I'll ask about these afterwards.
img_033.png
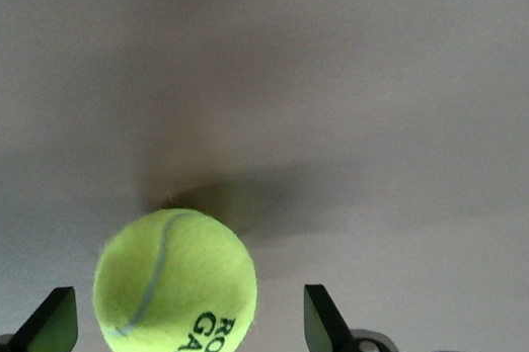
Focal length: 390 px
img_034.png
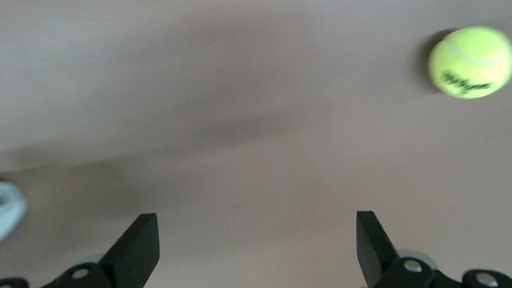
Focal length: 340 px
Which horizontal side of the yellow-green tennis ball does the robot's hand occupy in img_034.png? left
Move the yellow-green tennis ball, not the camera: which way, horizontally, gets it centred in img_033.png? right
